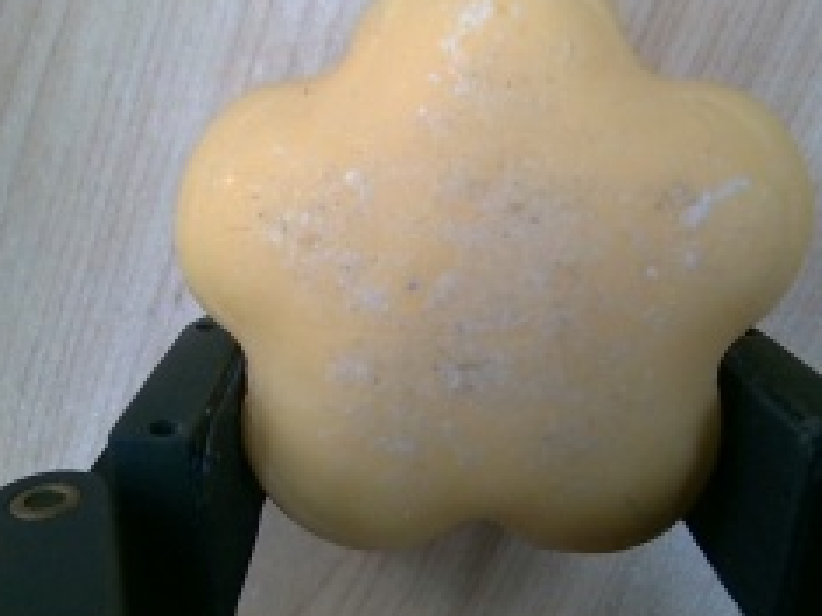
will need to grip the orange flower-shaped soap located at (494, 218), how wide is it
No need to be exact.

5cm.

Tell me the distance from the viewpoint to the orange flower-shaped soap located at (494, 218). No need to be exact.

6cm.

